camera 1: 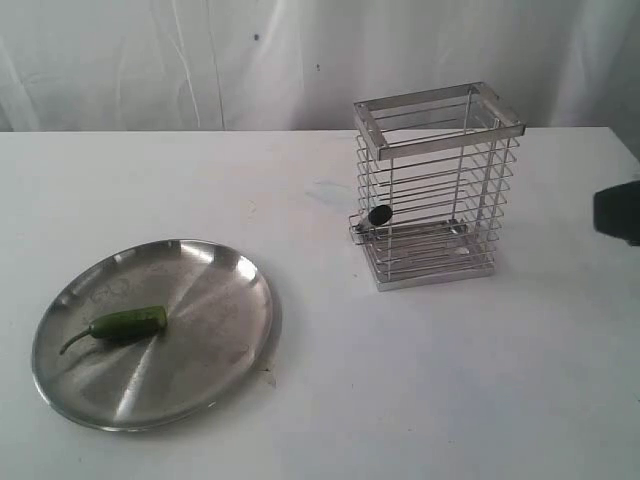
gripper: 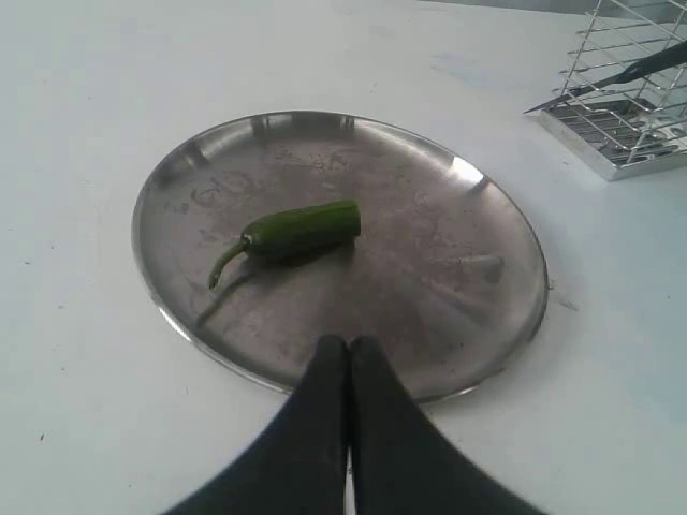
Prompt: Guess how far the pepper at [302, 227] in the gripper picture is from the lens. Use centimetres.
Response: about 31.3cm

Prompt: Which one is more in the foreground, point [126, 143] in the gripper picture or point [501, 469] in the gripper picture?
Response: point [501, 469] in the gripper picture

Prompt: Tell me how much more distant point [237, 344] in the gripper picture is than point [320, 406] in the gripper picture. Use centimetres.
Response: about 18.4cm

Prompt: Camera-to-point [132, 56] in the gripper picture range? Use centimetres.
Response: about 47.5cm

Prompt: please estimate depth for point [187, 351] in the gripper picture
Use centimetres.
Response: about 26.0cm

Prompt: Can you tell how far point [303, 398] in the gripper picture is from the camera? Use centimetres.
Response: about 8.9cm

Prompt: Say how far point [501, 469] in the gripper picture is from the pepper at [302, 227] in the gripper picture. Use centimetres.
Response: about 16.3cm

